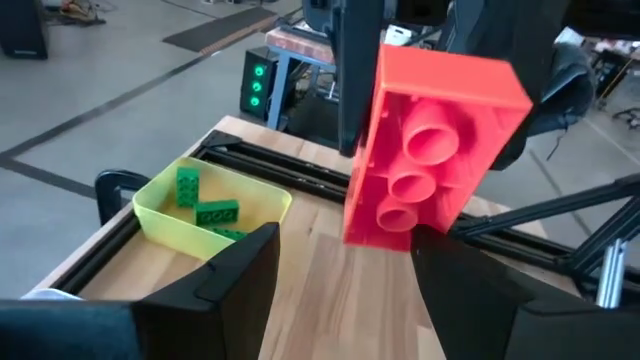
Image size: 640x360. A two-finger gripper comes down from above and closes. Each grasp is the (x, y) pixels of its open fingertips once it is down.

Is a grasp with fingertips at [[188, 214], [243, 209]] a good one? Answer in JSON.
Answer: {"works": true}

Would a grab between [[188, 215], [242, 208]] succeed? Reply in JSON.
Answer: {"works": true}

